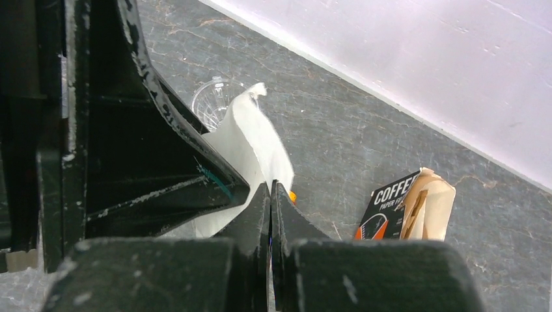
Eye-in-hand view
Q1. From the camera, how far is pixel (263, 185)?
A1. 13.8 cm

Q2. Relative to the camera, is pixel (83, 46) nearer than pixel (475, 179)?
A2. yes

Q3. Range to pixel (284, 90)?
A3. 56.4 cm

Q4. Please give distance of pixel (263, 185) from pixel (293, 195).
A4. 32.4 cm

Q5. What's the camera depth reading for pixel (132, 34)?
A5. 6.9 cm

